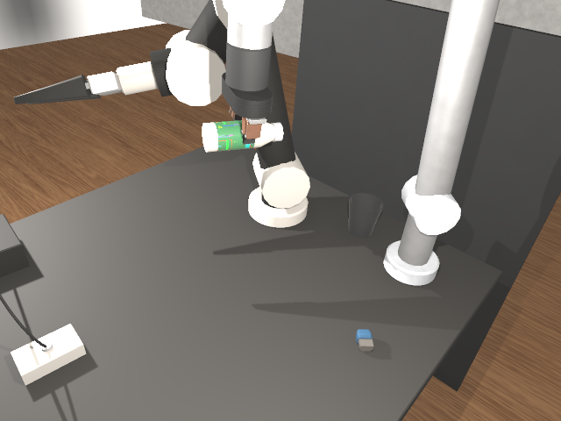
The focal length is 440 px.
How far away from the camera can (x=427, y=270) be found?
0.853 m

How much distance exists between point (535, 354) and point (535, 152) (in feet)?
3.355

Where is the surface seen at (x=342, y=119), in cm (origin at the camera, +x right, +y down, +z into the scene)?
(19.9, -29.2, 143.1)

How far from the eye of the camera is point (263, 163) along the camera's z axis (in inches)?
36.55

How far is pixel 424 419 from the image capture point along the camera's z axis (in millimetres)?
1482

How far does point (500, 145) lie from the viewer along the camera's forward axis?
1.135 m

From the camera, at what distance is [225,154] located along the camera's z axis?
1241mm

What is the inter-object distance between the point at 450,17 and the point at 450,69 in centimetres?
7.0

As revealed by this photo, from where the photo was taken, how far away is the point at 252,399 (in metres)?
0.650

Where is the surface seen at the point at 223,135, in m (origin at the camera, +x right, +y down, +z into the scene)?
(-0.085, -0.113, 0.669)

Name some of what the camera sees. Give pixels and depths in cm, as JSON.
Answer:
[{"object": "plug", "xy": [365, 339], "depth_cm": 73.2}, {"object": "bottle", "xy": [234, 136], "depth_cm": 67.5}]

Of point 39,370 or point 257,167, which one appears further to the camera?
point 257,167

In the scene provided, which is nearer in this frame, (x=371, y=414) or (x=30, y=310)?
(x=371, y=414)

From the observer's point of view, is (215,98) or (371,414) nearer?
(371,414)

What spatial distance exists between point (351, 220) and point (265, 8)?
52.3 cm

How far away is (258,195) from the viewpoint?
40.34 inches

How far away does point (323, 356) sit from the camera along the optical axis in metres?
0.719

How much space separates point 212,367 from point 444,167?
1.615ft
